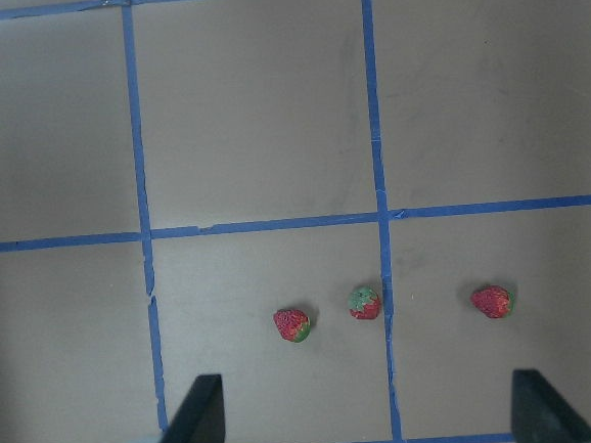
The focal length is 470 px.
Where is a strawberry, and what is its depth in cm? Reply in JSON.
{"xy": [291, 322], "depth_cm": 46.7}
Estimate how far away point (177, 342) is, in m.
0.494
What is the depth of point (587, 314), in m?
0.481
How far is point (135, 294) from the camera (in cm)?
49.3
